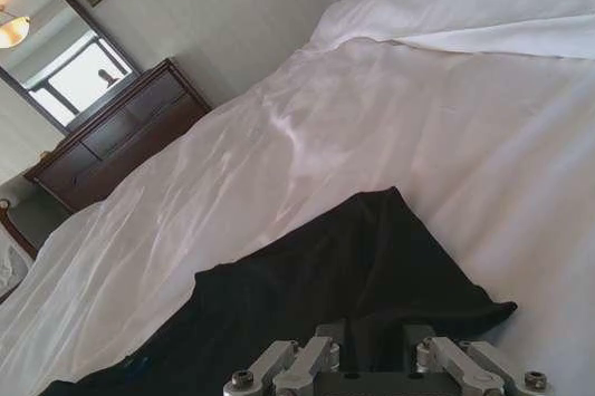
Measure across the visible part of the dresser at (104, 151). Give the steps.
Actual size ≈ 111.2 cm
Opposite edges: (52, 195), (188, 83)
Size in pixels = √((188 - 52)² + (195 - 83)²) = 176 px
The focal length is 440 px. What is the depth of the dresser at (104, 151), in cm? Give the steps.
Distance = focal length × actual size / size in pixels = 440 × 111.2 / 176 = 278.0 cm
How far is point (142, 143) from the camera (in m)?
2.77
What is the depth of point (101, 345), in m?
0.49
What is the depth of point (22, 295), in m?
0.99
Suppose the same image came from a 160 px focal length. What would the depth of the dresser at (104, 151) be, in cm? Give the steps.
Distance = focal length × actual size / size in pixels = 160 × 111.2 / 176 = 101.1 cm
